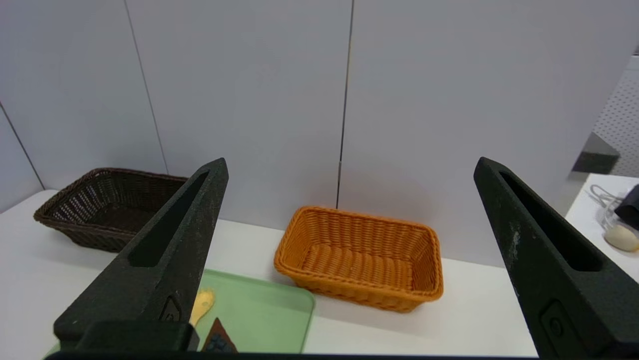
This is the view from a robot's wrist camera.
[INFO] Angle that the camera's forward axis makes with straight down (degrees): 57°
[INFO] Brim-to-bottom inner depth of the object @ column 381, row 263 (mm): 81 millimetres
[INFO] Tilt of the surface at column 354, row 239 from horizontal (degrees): 74°
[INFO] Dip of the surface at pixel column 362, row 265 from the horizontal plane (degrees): 0°
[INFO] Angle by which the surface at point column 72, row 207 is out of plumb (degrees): 11°
